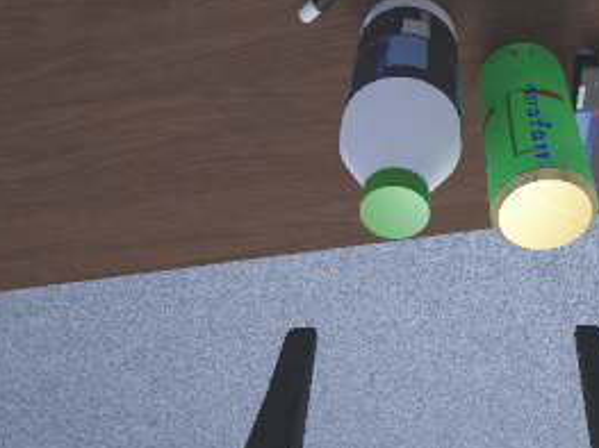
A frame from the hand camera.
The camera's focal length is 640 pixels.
The image puts the can at column 534, row 151 at a depth of 28.8 cm.
Seen from the camera, the bottle at column 401, row 112 lies at a depth of 28.4 cm.
Along the camera's viewing axis, point column 201, row 83 is 43.6 cm out.
Seen from the camera, point column 333, row 62 lies at a depth of 40.6 cm.
In camera coordinates, point column 417, row 201 has a depth of 26.5 cm.
